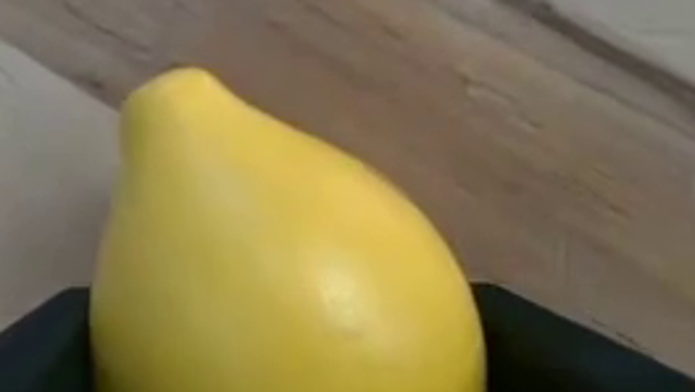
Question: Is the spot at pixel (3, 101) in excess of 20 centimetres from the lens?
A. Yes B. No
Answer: B

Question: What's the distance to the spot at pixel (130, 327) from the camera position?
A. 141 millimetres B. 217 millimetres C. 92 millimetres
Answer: C

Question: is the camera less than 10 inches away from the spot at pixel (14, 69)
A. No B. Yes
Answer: B

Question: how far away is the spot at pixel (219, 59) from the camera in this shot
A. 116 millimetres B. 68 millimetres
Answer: A

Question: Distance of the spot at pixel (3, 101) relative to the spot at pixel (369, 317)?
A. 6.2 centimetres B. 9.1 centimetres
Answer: A

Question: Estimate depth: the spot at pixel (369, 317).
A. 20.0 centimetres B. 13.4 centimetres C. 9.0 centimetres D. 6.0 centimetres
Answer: C

